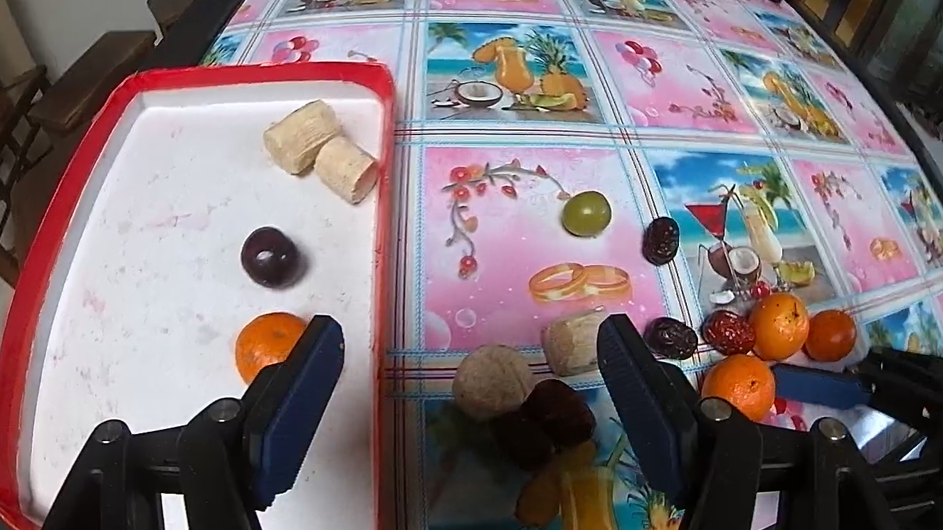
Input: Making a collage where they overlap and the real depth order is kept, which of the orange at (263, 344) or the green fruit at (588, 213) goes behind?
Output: the green fruit
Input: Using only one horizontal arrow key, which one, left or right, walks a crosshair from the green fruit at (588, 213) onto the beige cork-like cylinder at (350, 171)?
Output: left
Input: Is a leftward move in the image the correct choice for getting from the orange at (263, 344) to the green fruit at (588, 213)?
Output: no
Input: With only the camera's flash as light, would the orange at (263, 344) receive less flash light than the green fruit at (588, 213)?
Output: no
